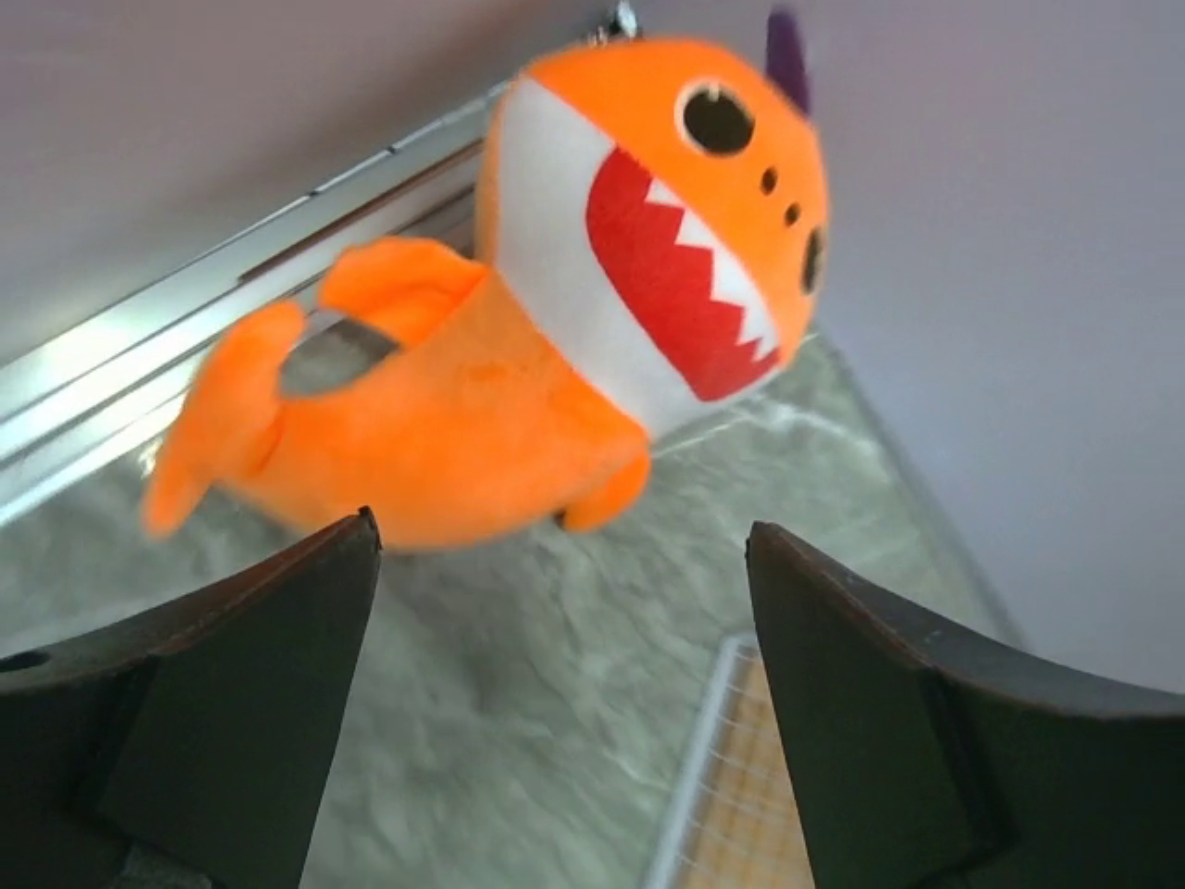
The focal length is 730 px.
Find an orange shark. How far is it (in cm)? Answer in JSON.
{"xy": [639, 286], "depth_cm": 19.0}
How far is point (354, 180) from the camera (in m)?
0.244
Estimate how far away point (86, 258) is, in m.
0.175
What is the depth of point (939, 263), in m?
0.289
